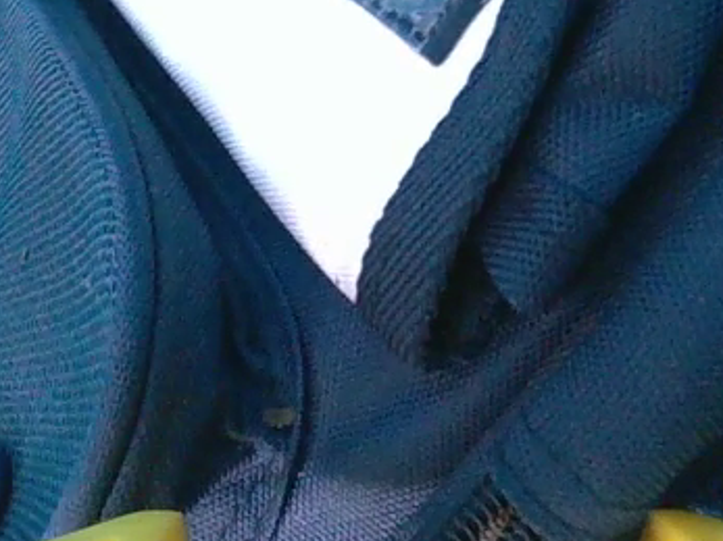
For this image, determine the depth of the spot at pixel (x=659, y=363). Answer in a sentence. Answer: The estimated depth of the spot at pixel (x=659, y=363) from the camera is 8.1 centimeters.
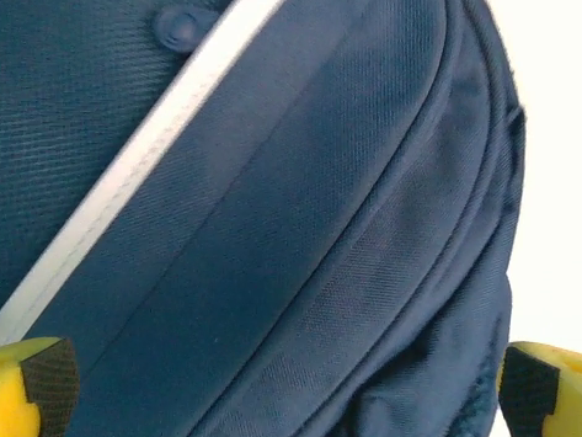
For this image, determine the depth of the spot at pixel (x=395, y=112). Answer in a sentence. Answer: The estimated depth of the spot at pixel (x=395, y=112) from the camera is 13.9 centimeters.
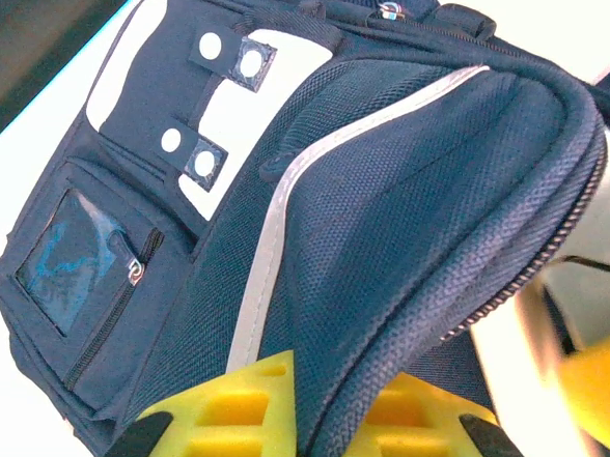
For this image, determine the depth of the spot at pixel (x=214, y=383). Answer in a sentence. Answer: The estimated depth of the spot at pixel (x=214, y=383) from the camera is 7.3 centimeters.
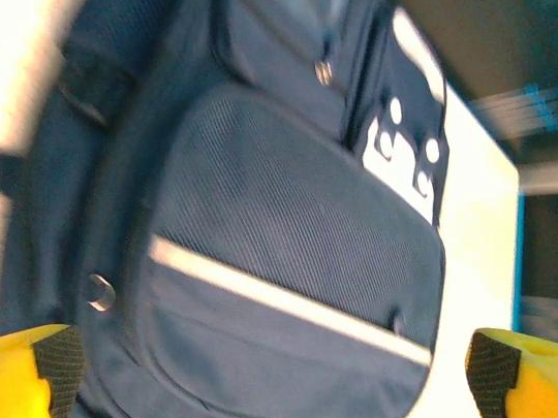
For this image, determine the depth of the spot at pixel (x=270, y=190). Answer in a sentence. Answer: The estimated depth of the spot at pixel (x=270, y=190) from the camera is 21.0 centimeters.
